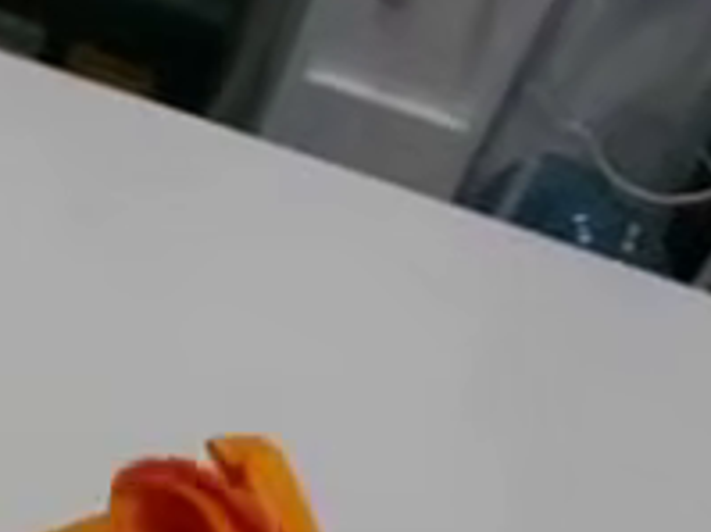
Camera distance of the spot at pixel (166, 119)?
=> about 59.1 cm
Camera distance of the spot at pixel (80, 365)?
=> about 41.4 cm
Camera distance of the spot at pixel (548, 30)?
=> about 192.1 cm
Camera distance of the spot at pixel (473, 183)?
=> about 190.2 cm
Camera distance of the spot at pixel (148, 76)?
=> about 192.2 cm
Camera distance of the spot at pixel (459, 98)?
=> about 166.2 cm
